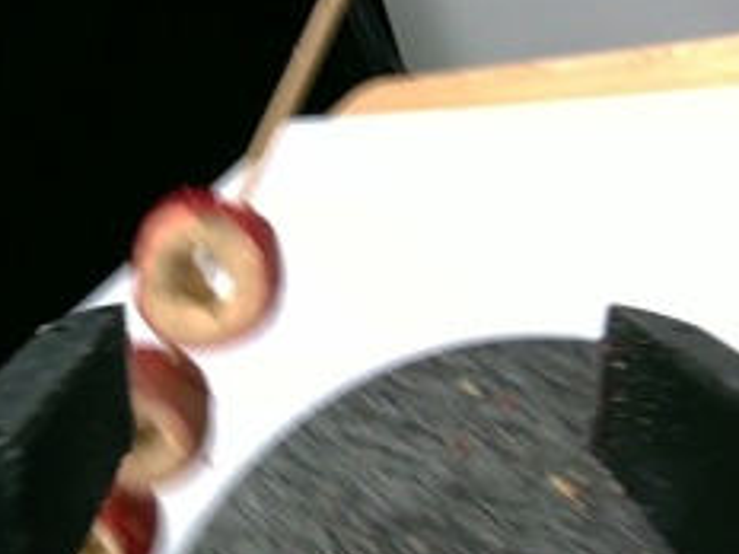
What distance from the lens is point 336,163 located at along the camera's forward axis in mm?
530

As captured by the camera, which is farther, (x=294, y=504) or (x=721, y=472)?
(x=294, y=504)

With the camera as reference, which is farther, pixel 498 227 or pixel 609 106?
pixel 609 106

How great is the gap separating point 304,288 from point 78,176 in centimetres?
104.7

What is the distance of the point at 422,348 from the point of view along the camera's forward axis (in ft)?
1.050

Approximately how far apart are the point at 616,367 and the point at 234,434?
26.0cm

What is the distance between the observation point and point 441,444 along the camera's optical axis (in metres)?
0.254

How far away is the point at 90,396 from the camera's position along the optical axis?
0.082m

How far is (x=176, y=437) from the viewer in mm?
134

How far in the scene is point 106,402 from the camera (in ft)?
0.284

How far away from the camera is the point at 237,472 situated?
12.22 inches

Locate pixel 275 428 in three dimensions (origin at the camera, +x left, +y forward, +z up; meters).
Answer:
(0.045, 0.322, -0.072)

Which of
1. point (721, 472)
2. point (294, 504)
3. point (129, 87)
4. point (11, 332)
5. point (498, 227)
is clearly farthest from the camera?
point (129, 87)

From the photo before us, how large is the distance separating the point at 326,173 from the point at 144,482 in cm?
40.1

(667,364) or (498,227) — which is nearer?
(667,364)

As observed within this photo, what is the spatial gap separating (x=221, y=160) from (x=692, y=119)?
4.165ft

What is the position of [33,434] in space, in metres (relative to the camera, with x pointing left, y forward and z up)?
(0.034, 0.066, -0.016)

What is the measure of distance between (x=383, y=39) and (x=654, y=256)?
1.541 m

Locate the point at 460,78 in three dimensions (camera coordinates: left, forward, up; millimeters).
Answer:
(-73, 582, 163)

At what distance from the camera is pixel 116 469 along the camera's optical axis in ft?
0.291

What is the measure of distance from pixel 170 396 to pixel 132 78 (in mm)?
1356

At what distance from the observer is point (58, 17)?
4.030 ft

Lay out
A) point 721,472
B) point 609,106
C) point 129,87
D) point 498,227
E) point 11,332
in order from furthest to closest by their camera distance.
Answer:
1. point 129,87
2. point 11,332
3. point 609,106
4. point 498,227
5. point 721,472
